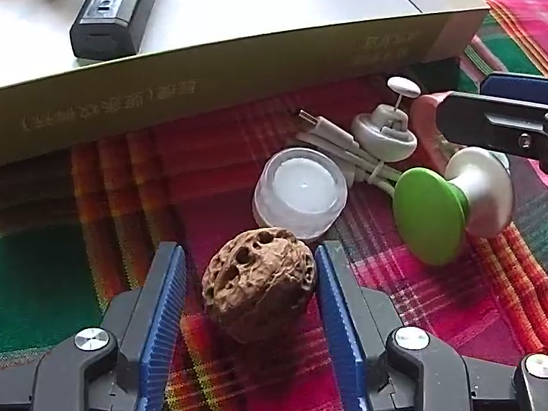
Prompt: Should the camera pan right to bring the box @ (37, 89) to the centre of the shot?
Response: No.

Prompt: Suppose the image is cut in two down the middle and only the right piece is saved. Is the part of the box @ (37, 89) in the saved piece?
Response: No.

